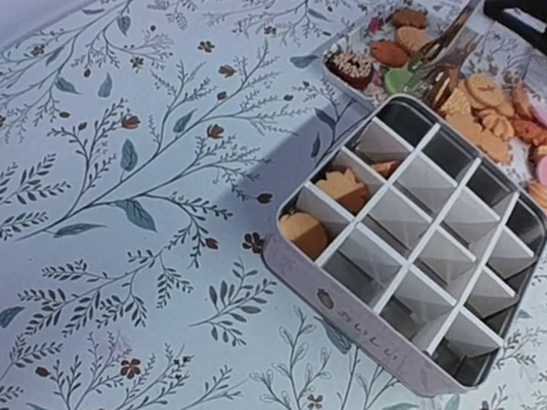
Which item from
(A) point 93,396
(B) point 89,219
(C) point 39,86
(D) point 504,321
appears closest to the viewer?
(A) point 93,396

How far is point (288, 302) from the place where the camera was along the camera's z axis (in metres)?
0.30

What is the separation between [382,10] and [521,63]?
224mm

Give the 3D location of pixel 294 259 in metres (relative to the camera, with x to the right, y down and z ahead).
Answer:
(0.014, 0.036, 0.278)

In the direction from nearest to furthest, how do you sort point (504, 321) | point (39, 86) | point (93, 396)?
point (93, 396) → point (504, 321) → point (39, 86)

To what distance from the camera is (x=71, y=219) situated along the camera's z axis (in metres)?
0.30

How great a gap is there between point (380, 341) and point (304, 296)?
0.06 metres

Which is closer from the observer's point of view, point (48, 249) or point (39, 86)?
point (48, 249)

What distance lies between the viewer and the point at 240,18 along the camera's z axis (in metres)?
0.44

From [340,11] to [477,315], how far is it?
0.37m

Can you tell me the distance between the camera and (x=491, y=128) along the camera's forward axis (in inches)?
15.90

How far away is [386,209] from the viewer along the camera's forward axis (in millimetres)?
316

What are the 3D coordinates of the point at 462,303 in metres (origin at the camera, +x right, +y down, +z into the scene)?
(0.127, 0.066, 0.264)

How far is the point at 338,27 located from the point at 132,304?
36.6 centimetres

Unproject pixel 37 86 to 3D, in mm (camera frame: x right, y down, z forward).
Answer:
(-223, -113, 353)

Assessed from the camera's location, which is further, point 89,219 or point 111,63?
point 111,63

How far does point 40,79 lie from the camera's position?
357 millimetres

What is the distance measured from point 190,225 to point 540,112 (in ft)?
1.32

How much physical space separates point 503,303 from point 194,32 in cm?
38.1

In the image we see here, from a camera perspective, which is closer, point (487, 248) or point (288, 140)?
point (487, 248)

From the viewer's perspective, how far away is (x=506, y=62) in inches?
19.77

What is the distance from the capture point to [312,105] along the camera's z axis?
394 mm

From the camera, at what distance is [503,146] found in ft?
1.30
